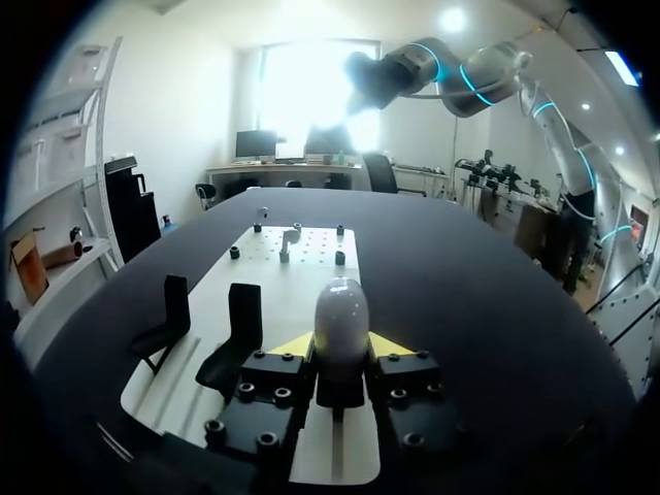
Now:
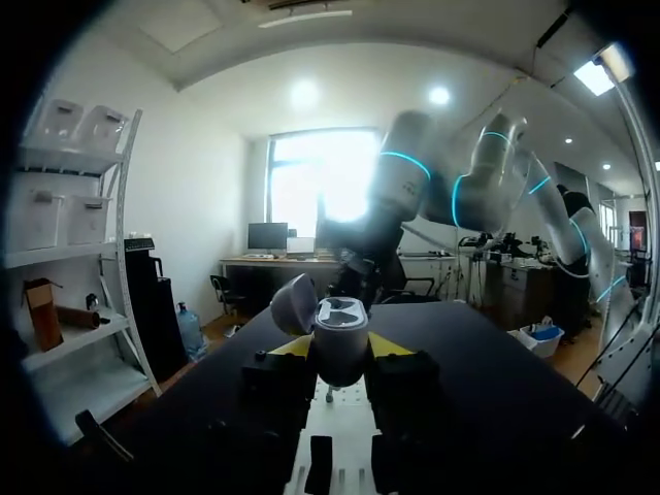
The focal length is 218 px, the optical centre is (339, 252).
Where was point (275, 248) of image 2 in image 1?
[264, 154]
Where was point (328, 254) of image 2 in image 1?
[318, 159]
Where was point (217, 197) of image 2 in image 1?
[203, 108]
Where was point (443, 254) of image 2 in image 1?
[438, 172]
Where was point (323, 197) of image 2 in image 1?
[316, 104]
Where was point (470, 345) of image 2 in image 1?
[465, 235]
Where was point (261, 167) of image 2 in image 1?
[252, 77]
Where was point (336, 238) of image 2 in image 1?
moved
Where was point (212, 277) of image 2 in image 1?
[198, 186]
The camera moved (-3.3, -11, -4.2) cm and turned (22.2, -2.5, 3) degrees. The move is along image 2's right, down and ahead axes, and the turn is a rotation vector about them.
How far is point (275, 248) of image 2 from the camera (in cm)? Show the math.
Match in image 1: (264, 154)
Lens distortion: too large to triangulate
Depth ≈ 263.1 cm
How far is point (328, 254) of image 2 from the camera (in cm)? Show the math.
Match in image 1: (318, 159)
Lens distortion: small
With the camera's turn undone = (318, 159) rotated by (-22.2, 2.5, -3) degrees = (327, 250)
Shift in y = 250 - 254 = -4 px, too small to triangulate
Depth ≈ 250.0 cm
